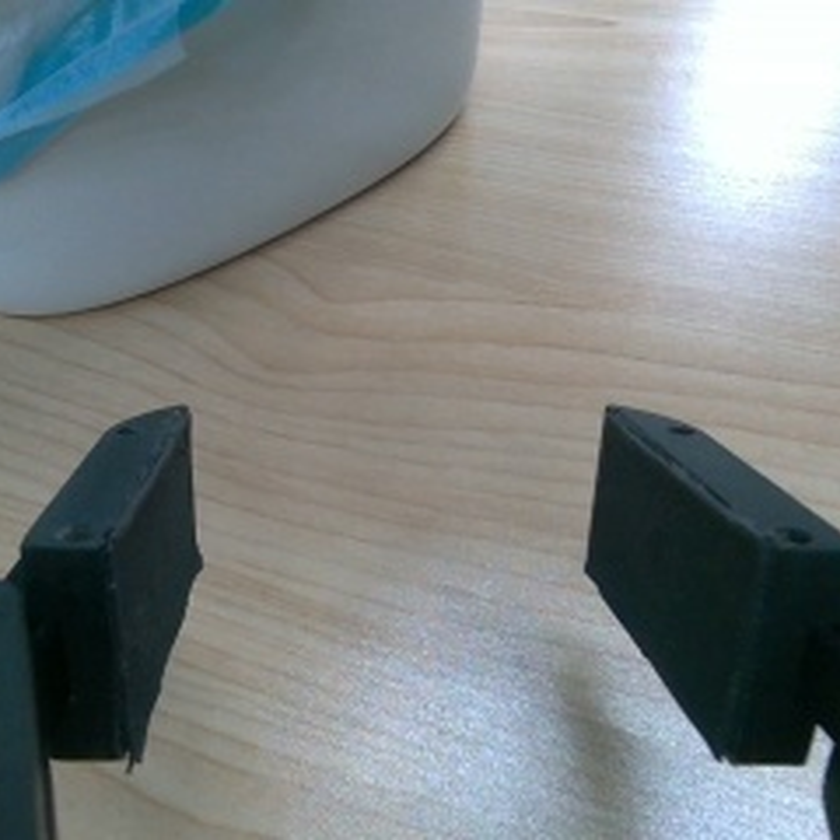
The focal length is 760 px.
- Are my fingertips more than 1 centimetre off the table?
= Yes.
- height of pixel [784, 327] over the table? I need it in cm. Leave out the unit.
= 0.0
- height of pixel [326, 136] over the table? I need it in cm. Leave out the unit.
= 2.5
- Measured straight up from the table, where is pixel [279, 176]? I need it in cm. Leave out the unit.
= 2.1
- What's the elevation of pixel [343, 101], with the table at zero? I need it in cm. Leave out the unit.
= 3.1
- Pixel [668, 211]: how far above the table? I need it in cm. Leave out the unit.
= 0.0
